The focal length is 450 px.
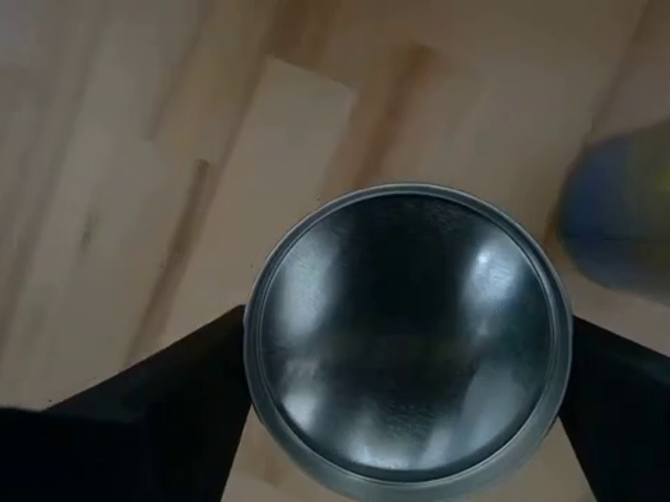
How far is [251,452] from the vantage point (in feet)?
0.672

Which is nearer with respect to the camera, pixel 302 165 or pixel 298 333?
pixel 298 333

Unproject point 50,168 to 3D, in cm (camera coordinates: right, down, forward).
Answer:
(-12.6, -3.7, 20.9)

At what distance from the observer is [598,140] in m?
0.176

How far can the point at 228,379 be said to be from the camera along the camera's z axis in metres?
0.084

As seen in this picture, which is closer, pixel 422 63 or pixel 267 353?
pixel 267 353

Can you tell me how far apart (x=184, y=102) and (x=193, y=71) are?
0.013 meters

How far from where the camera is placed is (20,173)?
0.692 ft

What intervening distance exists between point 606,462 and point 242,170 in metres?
0.165

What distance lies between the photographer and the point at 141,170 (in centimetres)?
20.3

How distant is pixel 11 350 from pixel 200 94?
0.147 meters

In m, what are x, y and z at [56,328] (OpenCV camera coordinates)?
(-0.126, 0.035, 0.213)

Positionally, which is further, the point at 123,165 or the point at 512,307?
the point at 123,165

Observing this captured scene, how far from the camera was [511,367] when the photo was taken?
8.8 centimetres

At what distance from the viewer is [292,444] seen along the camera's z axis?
92 mm

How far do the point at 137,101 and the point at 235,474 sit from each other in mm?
171

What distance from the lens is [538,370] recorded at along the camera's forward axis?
0.285 feet
